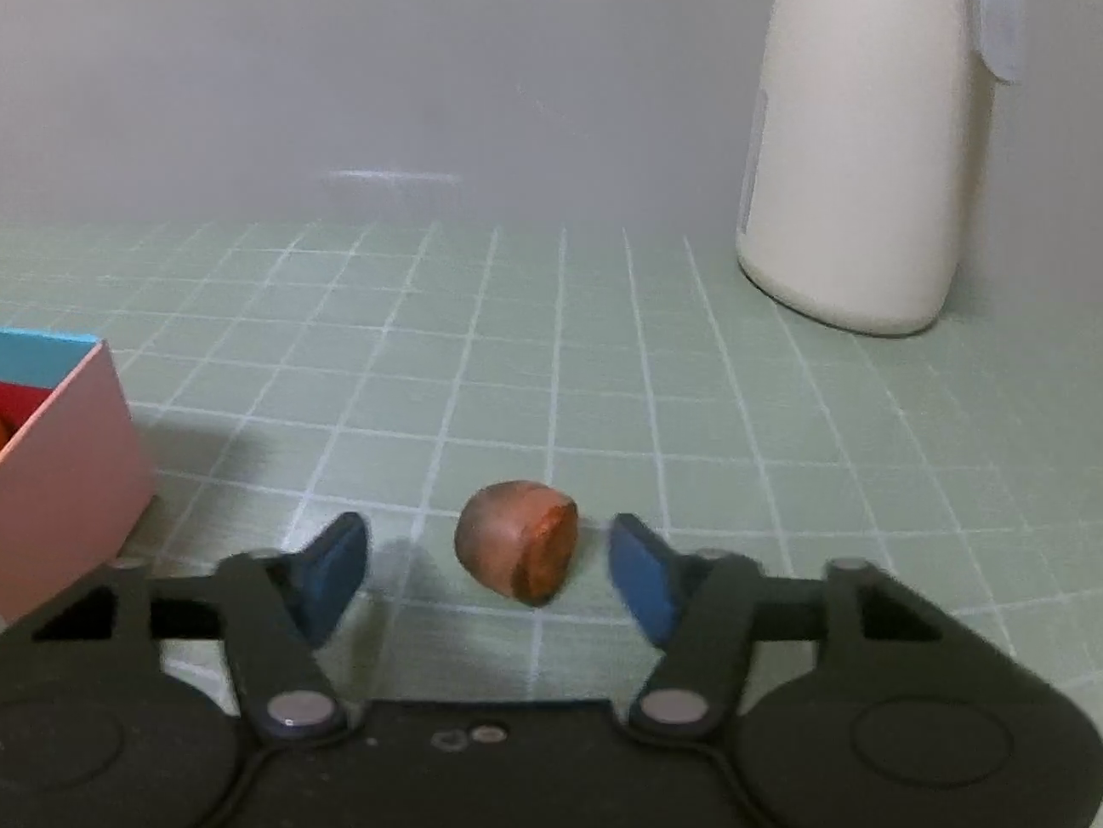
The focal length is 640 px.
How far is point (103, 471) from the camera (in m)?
0.154
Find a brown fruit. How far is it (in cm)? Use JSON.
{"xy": [516, 552], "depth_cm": 14.3}
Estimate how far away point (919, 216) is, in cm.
23.4
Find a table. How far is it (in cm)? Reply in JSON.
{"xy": [506, 344], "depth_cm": 26.4}
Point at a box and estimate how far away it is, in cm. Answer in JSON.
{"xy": [55, 480], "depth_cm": 13.2}
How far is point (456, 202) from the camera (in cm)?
40.7
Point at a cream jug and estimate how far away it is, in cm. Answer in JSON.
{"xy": [859, 122], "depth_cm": 22.5}
